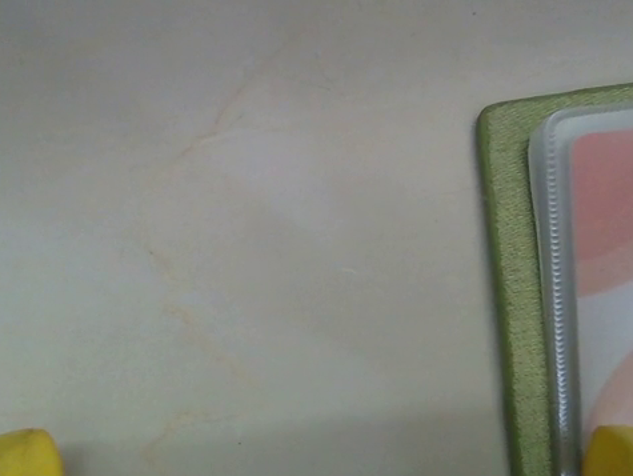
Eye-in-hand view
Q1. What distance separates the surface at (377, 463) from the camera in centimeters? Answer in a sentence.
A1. Judging by eye, the surface at (377, 463) is 10 centimetres from the camera.

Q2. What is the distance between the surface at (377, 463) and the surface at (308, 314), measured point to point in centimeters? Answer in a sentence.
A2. From the surface at (377, 463) to the surface at (308, 314) it is 3 centimetres.

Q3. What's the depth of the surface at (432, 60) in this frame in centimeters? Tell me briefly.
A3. The camera depth at the surface at (432, 60) is 10 centimetres.

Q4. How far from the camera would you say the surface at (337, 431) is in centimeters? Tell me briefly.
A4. The camera depth at the surface at (337, 431) is 10 centimetres.

